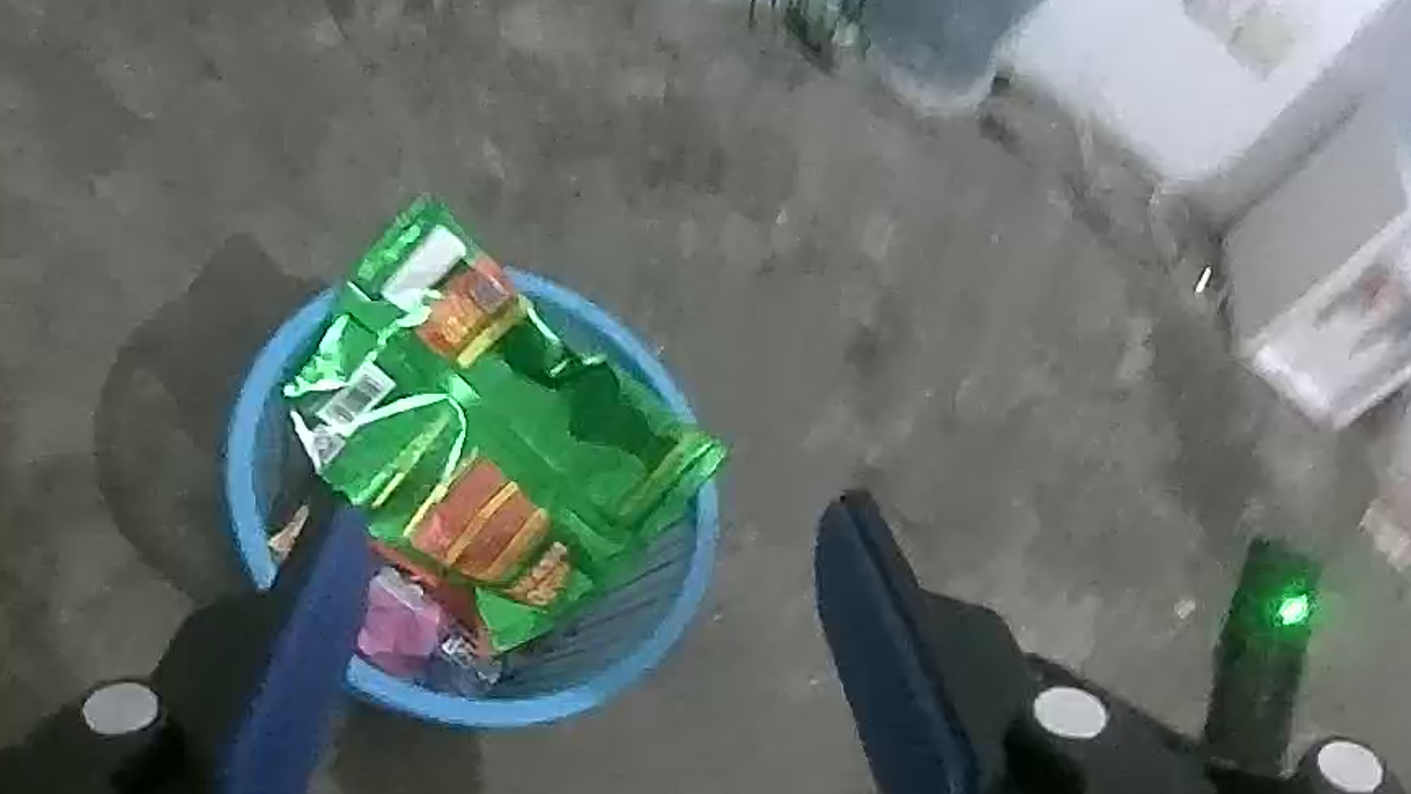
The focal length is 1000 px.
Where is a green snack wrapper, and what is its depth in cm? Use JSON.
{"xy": [511, 462], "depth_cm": 55.4}
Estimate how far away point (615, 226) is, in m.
0.901
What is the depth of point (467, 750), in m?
0.589
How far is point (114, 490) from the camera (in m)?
0.599
